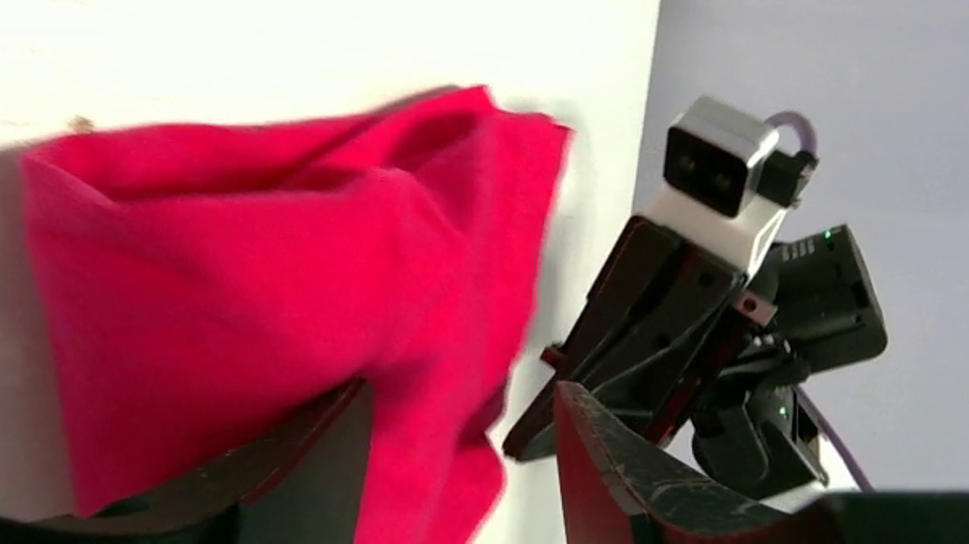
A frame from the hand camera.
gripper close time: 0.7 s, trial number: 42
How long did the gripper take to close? The gripper took 0.7 s to close.
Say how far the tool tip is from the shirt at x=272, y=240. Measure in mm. Estimated at 56 millimetres.
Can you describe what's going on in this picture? A folded, bright pinkish-red piece of cloth lies on a pale table. Another robot arm with a dark gripper and a small camera mounted on it reaches in from the right. The dark jaws of the gripper holding this camera show along the bottom edge.
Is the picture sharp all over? No, it looks rather soft and slightly blurry, especially on the cloth.
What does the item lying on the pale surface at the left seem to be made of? It seems to be made of soft fabric.
